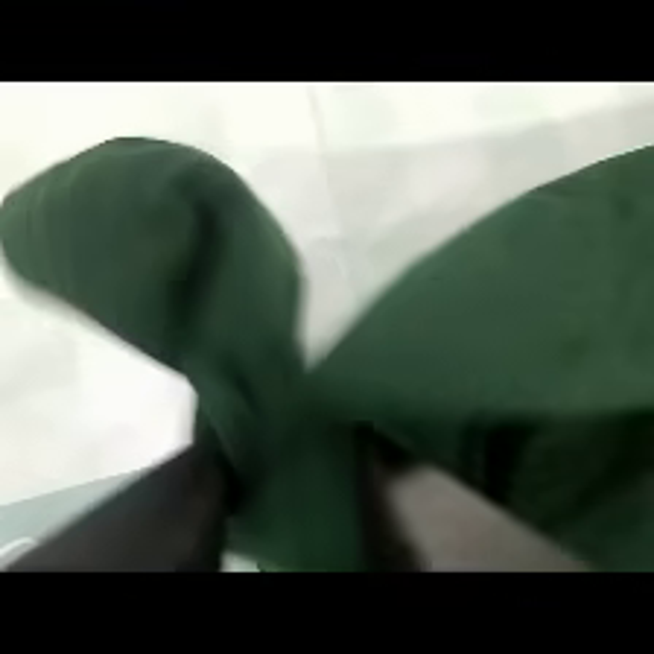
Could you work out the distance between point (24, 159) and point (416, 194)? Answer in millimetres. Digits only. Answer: 165
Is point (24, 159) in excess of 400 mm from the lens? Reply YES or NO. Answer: NO.
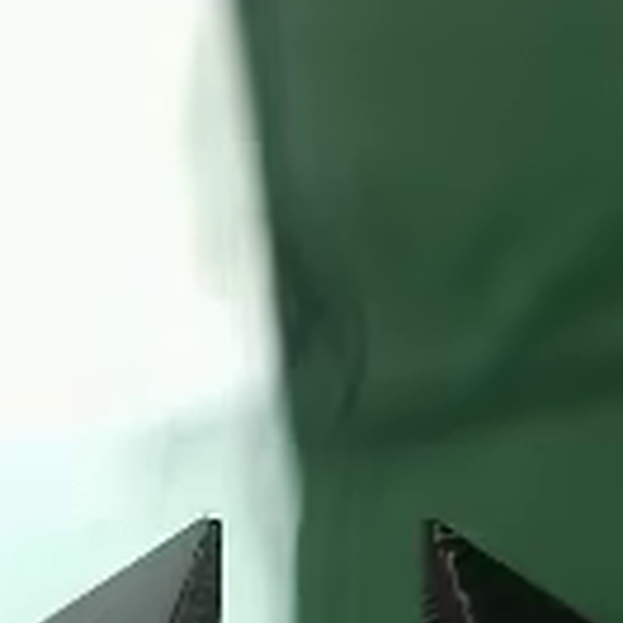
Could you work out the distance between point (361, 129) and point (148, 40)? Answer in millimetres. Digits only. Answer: 52
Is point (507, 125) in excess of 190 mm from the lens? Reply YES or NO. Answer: YES.
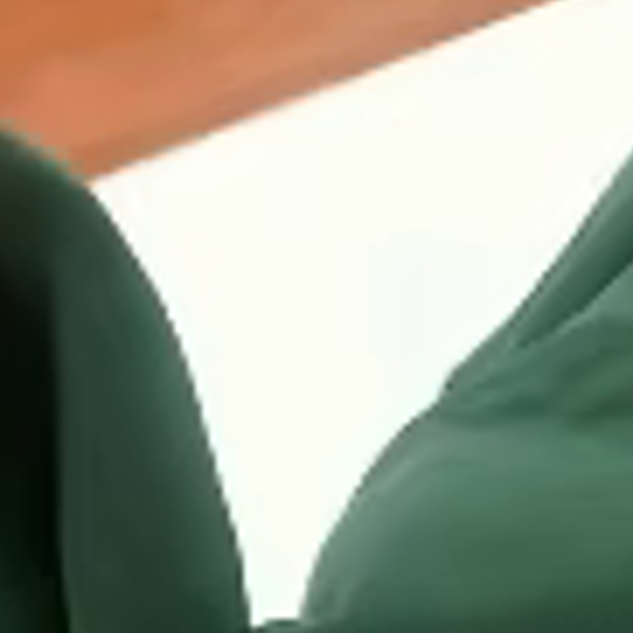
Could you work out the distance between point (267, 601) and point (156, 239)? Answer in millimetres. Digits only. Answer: 277
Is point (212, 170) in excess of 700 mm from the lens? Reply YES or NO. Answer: YES.
